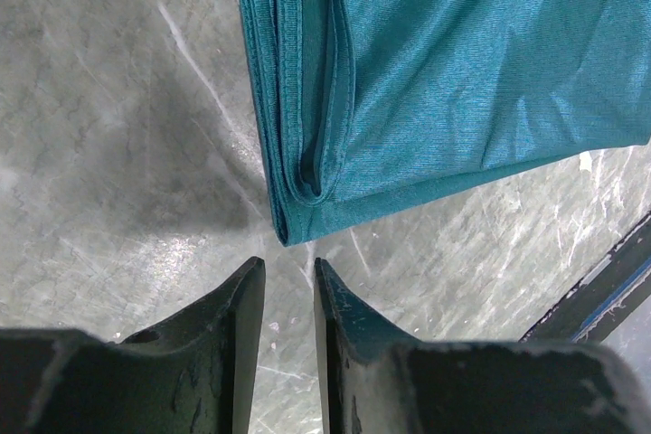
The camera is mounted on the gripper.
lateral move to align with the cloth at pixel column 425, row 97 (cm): right: 5.6
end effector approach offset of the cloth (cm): 6.1
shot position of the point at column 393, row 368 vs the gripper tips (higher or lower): lower
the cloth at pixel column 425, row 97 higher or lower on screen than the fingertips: higher
